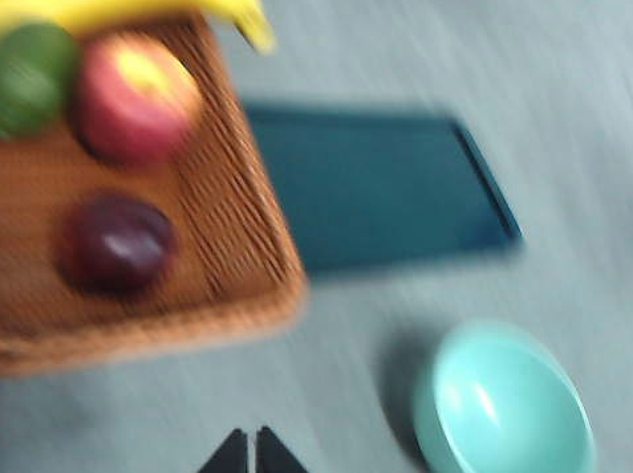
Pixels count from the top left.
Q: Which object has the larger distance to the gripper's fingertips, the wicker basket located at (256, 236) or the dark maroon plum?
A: wicker basket
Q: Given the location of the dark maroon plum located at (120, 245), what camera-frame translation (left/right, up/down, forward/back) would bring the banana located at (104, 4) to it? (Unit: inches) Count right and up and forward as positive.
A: (1.0, -6.3, -2.9)
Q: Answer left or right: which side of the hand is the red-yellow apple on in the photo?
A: left
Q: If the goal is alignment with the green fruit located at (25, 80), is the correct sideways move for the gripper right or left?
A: left
